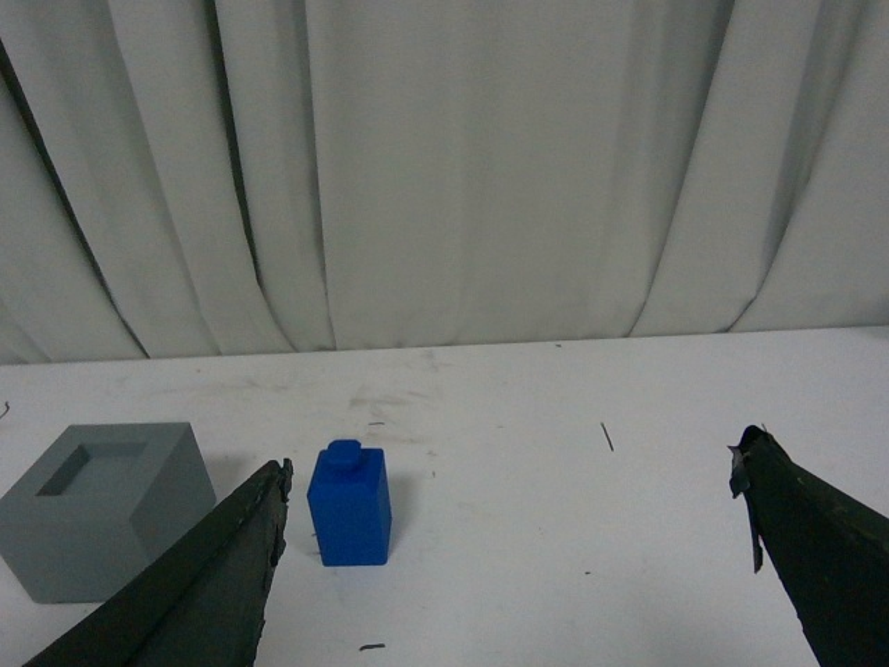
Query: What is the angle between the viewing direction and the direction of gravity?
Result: 60 deg.
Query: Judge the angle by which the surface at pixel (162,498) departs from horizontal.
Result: 90 deg.
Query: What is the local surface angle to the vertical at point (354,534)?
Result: 1 deg.
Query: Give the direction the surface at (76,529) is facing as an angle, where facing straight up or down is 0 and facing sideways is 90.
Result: 88 deg.
